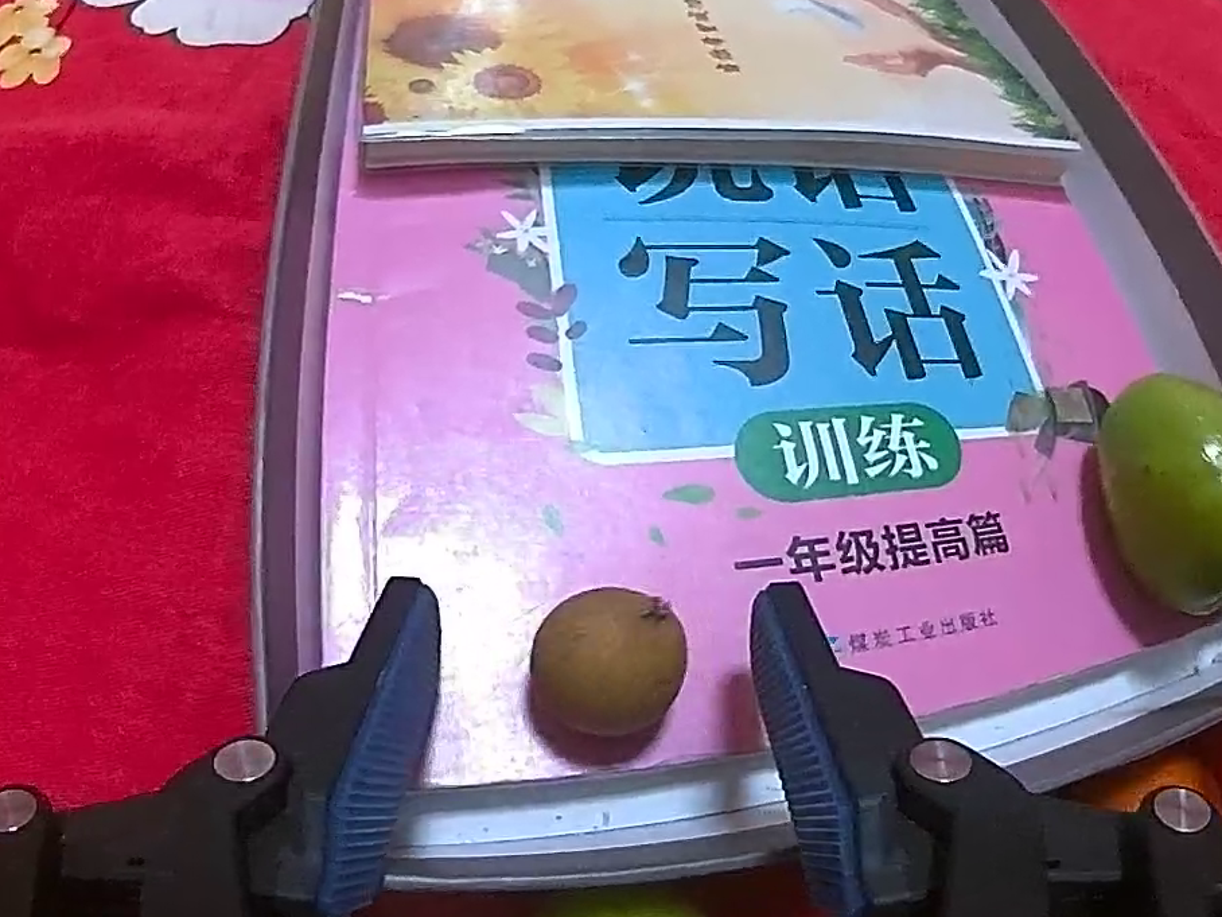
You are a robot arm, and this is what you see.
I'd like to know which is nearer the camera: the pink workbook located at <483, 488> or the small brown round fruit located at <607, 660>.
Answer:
The small brown round fruit
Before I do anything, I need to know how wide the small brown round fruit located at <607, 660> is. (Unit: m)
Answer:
0.023 meters
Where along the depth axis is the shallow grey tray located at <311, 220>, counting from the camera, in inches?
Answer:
6.1 inches
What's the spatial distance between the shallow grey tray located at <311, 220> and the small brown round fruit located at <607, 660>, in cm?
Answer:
10.0 centimeters
